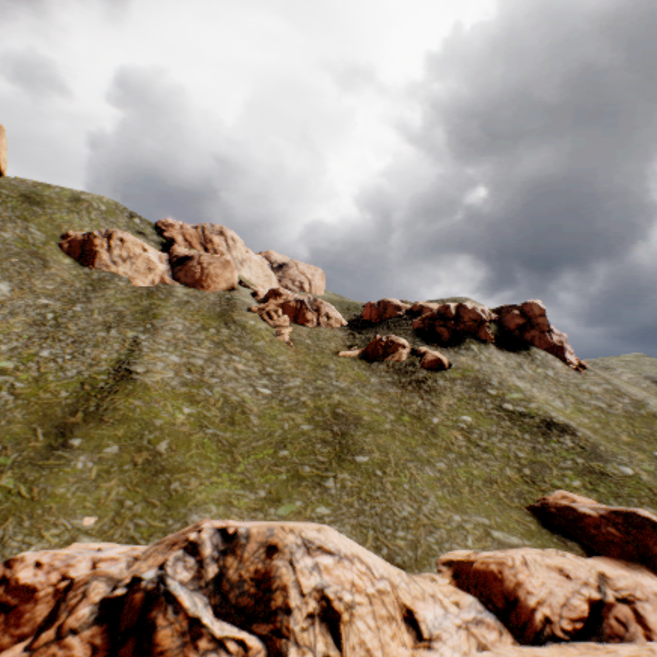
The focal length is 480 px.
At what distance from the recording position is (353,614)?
19.8 metres

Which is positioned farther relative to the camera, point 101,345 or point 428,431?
point 101,345

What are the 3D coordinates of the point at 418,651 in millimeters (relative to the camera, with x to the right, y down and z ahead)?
(4024, 14136, 21358)

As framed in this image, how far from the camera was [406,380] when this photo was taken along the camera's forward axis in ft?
182

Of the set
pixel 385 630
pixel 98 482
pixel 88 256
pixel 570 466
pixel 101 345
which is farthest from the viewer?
pixel 88 256

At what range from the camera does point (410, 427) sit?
45624mm

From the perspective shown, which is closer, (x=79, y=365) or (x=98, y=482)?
(x=98, y=482)

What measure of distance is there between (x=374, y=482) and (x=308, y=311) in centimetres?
4059

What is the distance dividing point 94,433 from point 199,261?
41.9 m

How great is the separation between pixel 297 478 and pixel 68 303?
1509 inches

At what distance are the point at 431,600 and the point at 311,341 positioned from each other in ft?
145

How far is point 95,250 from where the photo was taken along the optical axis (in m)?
71.8

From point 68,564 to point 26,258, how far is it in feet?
183

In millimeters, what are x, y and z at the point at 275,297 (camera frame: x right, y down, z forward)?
(-7898, -4782, 75351)

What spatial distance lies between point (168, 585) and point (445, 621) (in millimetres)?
12800

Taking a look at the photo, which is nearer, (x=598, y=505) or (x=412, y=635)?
(x=412, y=635)

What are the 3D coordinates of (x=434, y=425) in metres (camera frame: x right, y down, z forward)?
(10.49, 9.44, 46.40)

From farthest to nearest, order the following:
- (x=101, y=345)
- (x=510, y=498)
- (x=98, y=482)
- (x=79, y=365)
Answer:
(x=101, y=345)
(x=79, y=365)
(x=510, y=498)
(x=98, y=482)

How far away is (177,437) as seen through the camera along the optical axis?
38576mm

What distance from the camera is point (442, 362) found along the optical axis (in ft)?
187

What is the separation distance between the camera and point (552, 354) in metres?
67.7

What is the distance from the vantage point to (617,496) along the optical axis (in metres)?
37.0

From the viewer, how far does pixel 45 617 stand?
1933 cm
